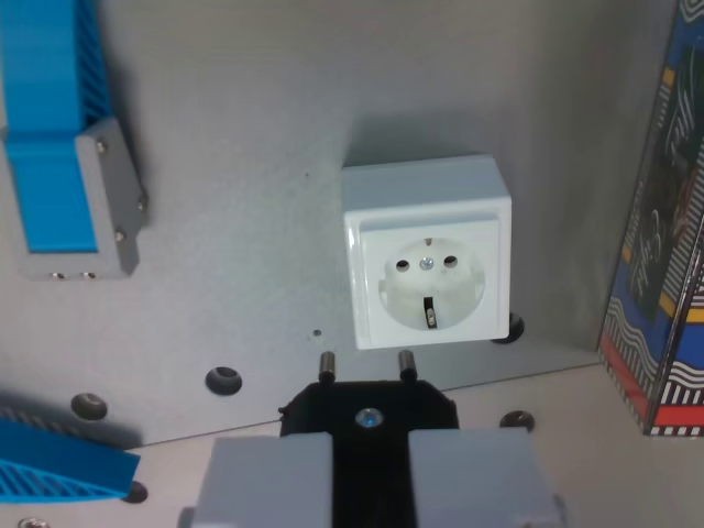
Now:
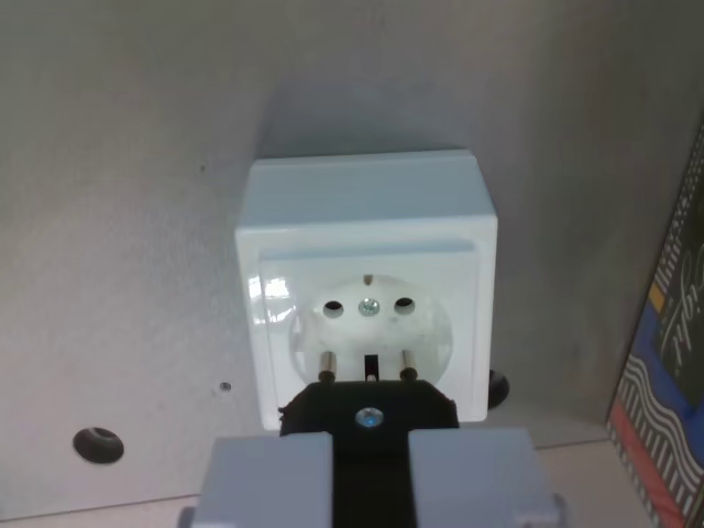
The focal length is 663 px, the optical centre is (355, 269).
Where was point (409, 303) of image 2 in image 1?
[454, 259]
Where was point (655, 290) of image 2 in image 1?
[625, 248]
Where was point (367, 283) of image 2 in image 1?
[428, 244]
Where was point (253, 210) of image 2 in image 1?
[352, 201]
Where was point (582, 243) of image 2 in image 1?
[572, 216]
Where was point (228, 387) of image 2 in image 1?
[319, 333]
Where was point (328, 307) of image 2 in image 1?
[399, 265]
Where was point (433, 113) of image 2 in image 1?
[464, 131]
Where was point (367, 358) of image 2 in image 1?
[426, 299]
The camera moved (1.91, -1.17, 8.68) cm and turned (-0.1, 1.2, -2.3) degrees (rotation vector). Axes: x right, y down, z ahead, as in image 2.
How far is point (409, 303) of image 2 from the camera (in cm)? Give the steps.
Match in image 1: (454, 259)
Lens distortion: small
Without the rotation = (454, 259) rotated by (0.1, -1.2, 2.3) degrees = (440, 262)
Disparity in y = 262 − 303 = -41 px
Pixels from centre = 262 − 269 = -7 px
Depth = (focal length × move down − pixels from centre × move ahead) / disparity = (663 × (-1.17) − (-7) × 8.68) / (-41) = (-775.71 − (-60.76)) / (-41) = -714.95 / (-41) = 17.4 cm
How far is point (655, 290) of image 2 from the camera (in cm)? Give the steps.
Match in image 1: (625, 248)
Lens distortion: small
Without the rotation = (625, 248) rotated by (0.1, -1.2, 2.3) degrees = (610, 258)
Disparity in x = 610 − 655 = -45 px
Pixels from centre = 610 − 355 = 255 px
Depth = (focal length × move right − pixels from centre × move ahead) / disparity = (663 × 1.91 − 255 × 8.68) / (-45) = (1266.33 − 2213.4) / (-45) = -947.07 / (-45) = 21.0 cm
